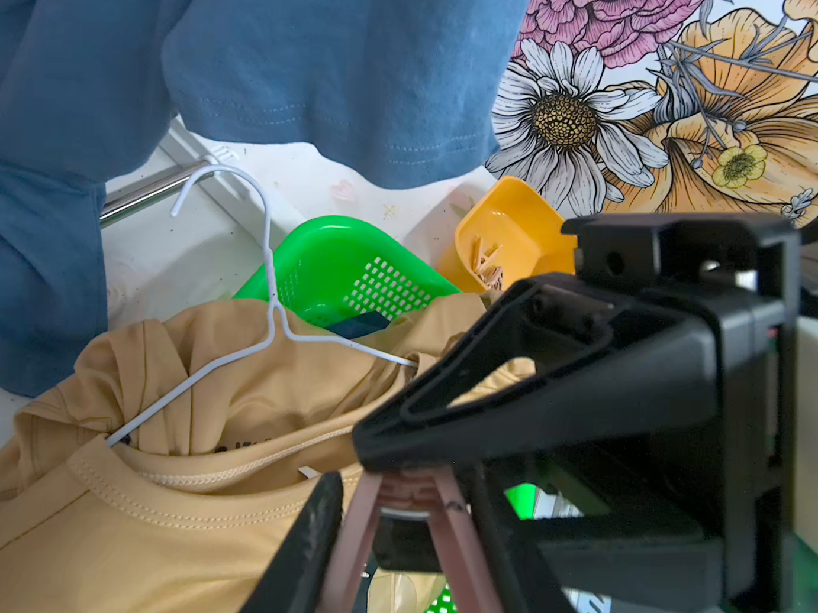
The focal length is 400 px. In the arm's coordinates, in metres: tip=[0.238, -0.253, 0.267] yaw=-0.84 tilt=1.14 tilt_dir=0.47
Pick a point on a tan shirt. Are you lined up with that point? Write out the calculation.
Tan shirt: pixel (131, 511)
Going straight down, the gripper lands at: (411, 495)
Gap right in the image ≈ -0.063 m
Gap up in the image ≈ 0.005 m (measured parallel to the ground, though from here the point appears below the landing spot)
Image right, in the arm's axes = (cos(yaw), sin(yaw)) = (cos(-0.84), sin(-0.84)) = (0.667, -0.745)
Image up, in the arm's axes = (-sin(yaw), cos(yaw)) = (0.745, 0.667)
Move = gap right * image right + gap up * image up = -0.063 * (0.667, -0.745) + 0.005 * (0.745, 0.667) = (-0.038, 0.050) m
Goal = tip + move = (0.238, -0.253) + (-0.038, 0.050) = (0.200, -0.203) m
Length of the move = sqrt((-0.038)^2 + 0.050^2) = 0.063 m
Lined up (within 0.02 m)? 0.063 >= 0.02, so no
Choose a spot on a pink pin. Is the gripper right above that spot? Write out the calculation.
Pink pin: pixel (355, 534)
Going straight down, the gripper lands at: (411, 495)
Gap right in the image ≈ -0.017 m
Gap up in the image ≈ -0.008 m
Image right, in the arm's axes = (cos(yaw), sin(yaw)) = (cos(-0.84), sin(-0.84)) = (0.667, -0.745)
Image up, in the arm's axes = (-sin(yaw), cos(yaw)) = (0.745, 0.667)
Move = gap right * image right + gap up * image up = -0.017 * (0.667, -0.745) + (-0.008) * (0.745, 0.667) = (-0.017, 0.007) m
Goal = tip + move = (0.238, -0.253) + (-0.017, 0.007) = (0.221, -0.246) m
Length of the move = sqrt((-0.017)^2 + 0.007^2) = 0.018 m
Lined up (within 0.02 m)? 0.018 < 0.02, so yes
